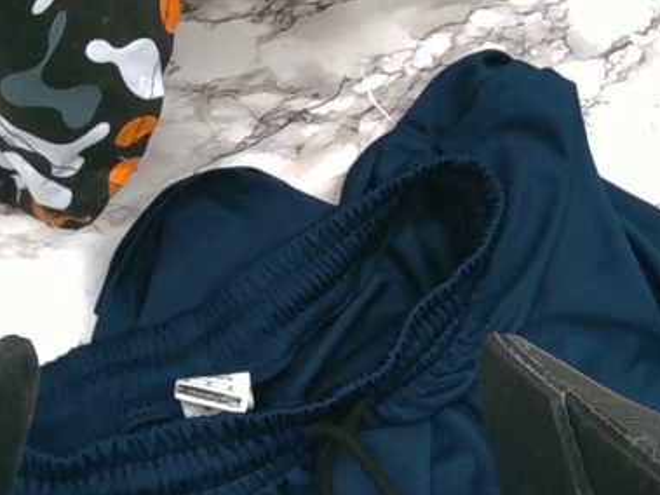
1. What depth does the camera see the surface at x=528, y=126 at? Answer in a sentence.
That's 15.6 in.
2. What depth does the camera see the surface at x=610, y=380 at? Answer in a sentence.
That's 15.1 in.
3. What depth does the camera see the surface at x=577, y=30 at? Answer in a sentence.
That's 19.4 in.
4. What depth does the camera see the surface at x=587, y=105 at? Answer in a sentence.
That's 18.6 in.
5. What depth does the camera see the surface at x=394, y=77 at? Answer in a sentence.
That's 17.4 in.
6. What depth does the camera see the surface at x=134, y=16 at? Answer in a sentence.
That's 9.0 in.
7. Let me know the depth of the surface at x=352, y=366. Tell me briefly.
About 13.9 in from the camera.
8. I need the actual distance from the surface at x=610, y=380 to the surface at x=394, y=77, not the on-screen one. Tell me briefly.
8.1 in or so.
